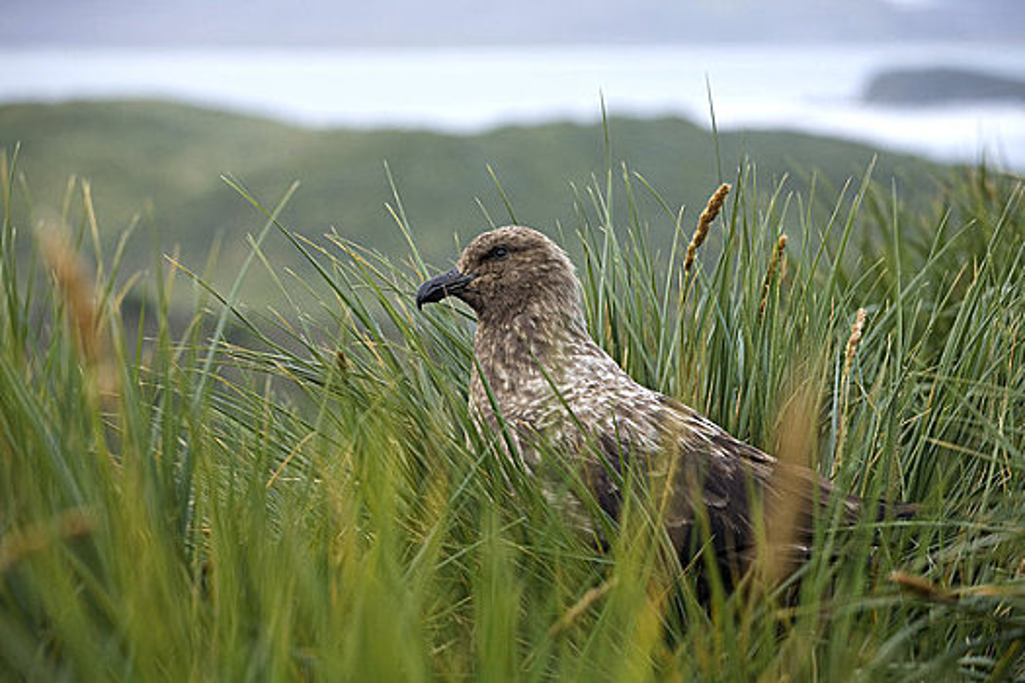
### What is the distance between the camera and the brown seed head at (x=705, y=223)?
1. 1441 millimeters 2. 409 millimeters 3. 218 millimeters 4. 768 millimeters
1.

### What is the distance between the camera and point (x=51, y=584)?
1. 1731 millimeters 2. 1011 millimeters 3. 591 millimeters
2.

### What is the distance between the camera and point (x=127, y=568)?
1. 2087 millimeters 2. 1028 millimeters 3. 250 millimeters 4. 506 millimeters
2.

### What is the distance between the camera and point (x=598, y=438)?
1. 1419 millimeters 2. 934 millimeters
1.

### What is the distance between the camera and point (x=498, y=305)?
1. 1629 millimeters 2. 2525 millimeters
1.

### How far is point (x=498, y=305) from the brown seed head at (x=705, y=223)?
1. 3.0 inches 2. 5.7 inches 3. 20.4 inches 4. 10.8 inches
4.

